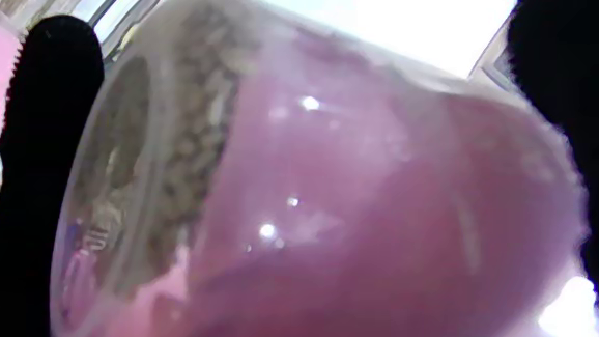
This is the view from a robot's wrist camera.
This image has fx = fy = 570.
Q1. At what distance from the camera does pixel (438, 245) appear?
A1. Approximately 3.3 inches.

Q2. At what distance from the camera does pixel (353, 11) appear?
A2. Approximately 22.2 inches.

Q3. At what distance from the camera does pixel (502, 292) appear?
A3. Approximately 3.4 inches.

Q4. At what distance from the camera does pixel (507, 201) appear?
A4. Approximately 3.4 inches.

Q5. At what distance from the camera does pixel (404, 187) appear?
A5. Approximately 3.2 inches.

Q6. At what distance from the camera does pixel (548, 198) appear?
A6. Approximately 3.5 inches.

